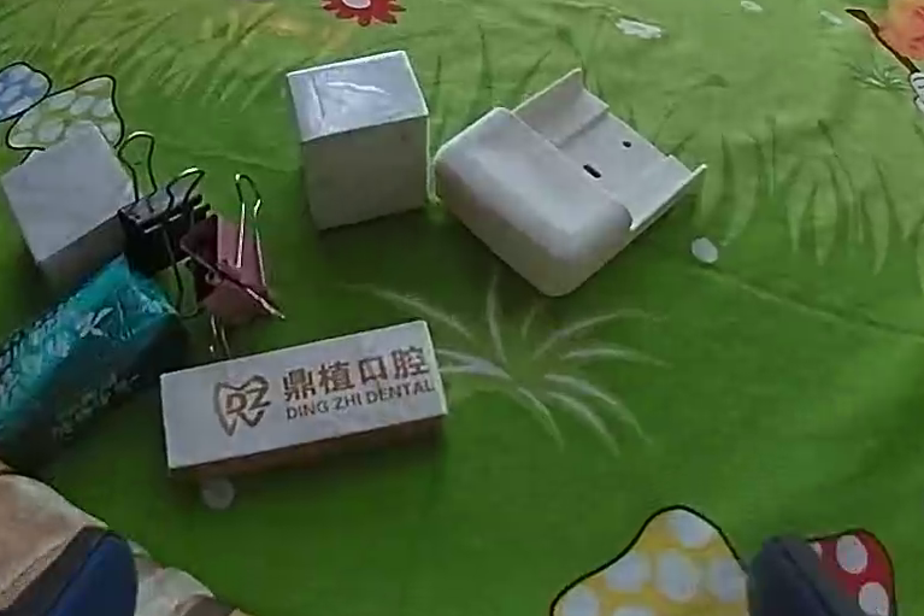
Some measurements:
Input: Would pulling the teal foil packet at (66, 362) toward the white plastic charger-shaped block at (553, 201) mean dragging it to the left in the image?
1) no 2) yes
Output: 1
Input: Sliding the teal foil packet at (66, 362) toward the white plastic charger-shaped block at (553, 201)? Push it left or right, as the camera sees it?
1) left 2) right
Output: 2
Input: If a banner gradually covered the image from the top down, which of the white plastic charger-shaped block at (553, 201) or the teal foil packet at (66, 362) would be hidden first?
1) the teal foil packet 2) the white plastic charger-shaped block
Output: 2
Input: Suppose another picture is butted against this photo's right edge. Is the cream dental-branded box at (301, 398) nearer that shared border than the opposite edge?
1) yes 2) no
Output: 2
